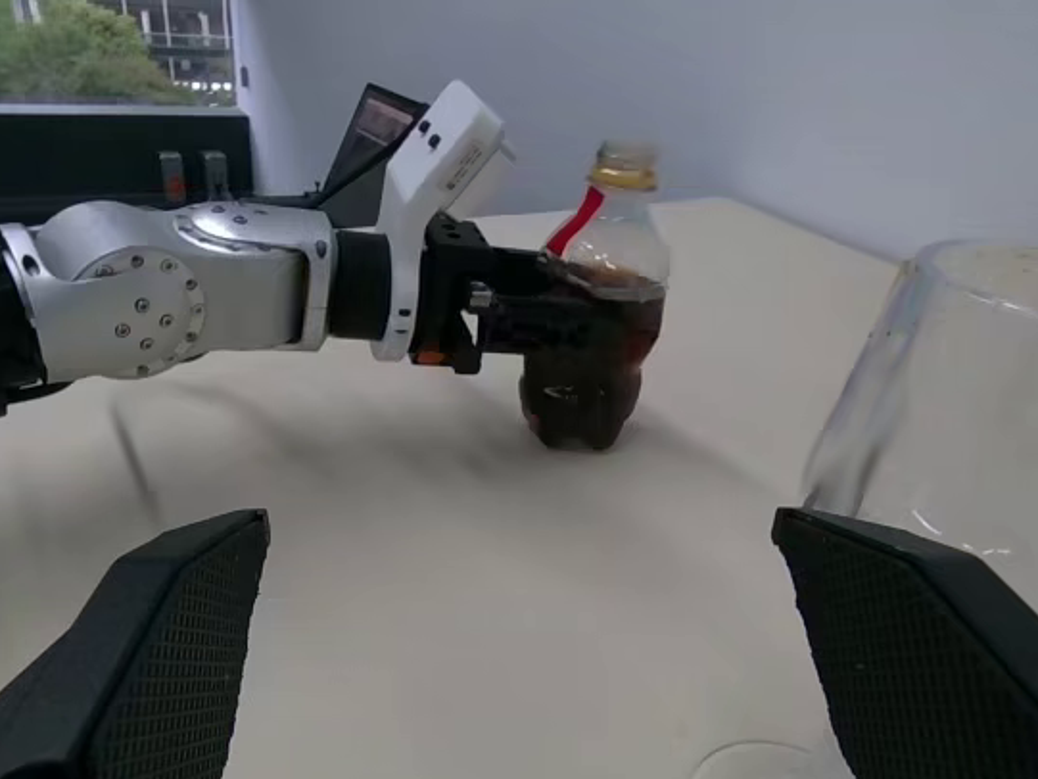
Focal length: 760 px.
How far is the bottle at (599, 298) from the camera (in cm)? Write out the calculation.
Actual span ≈ 14.5 cm
Edges: (575, 446), (625, 145)
Apparent span = √((625 - 575)² + (446 - 145)²) = 305 px
Distance = focal length × actual span / apparent span = 760 × 14.5 / 305 = 36.1 cm
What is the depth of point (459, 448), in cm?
37.5
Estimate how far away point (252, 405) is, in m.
0.40
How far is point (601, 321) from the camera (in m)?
0.35
